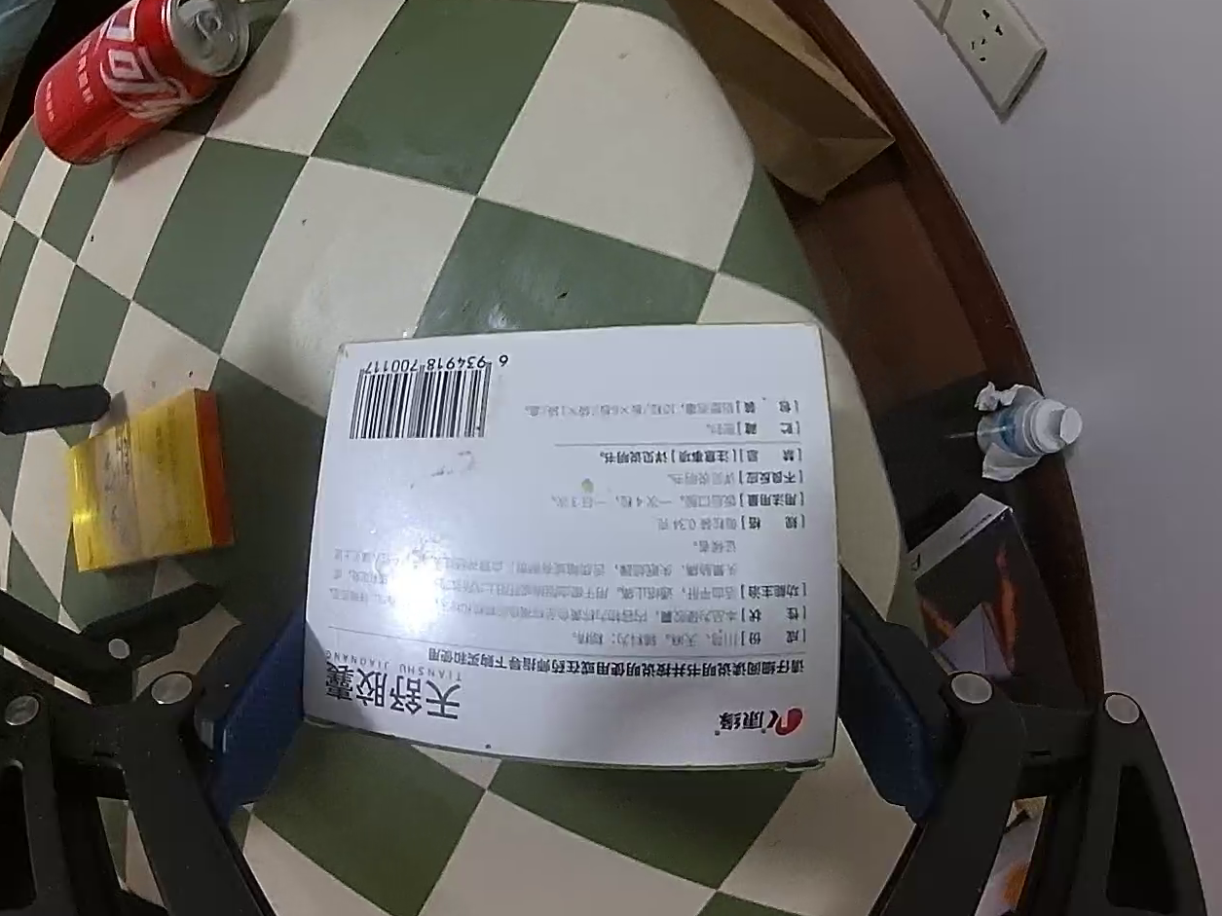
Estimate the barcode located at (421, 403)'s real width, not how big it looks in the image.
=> About 1.2 centimeters
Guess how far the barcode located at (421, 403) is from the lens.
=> About 9.7 centimeters
